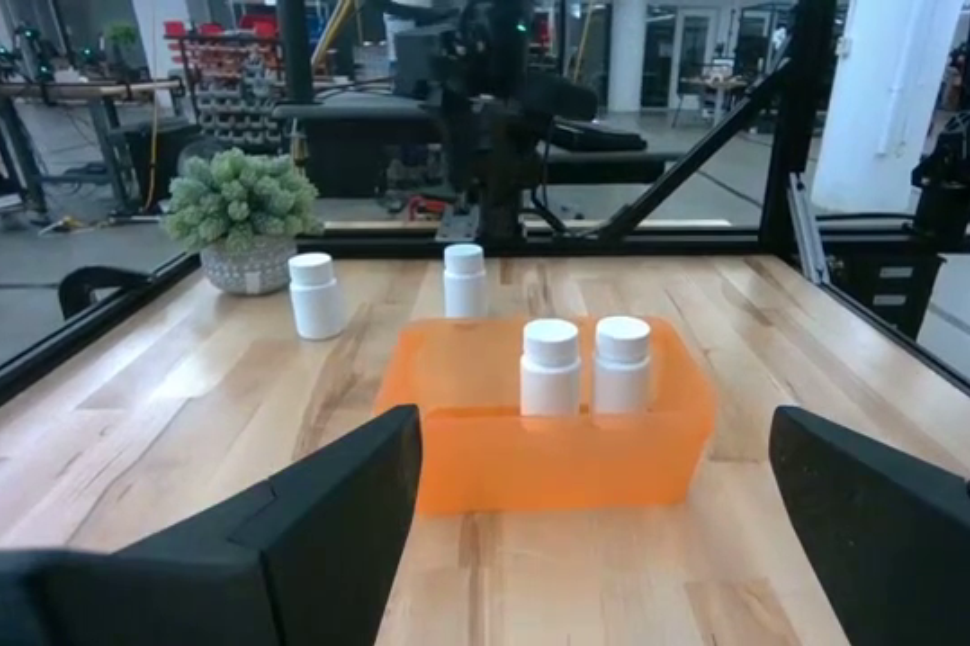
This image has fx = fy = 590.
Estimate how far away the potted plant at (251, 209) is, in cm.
62.7
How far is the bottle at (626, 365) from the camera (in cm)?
40.1
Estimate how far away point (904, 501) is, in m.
0.072
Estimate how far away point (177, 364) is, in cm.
51.0
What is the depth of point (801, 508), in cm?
9.5
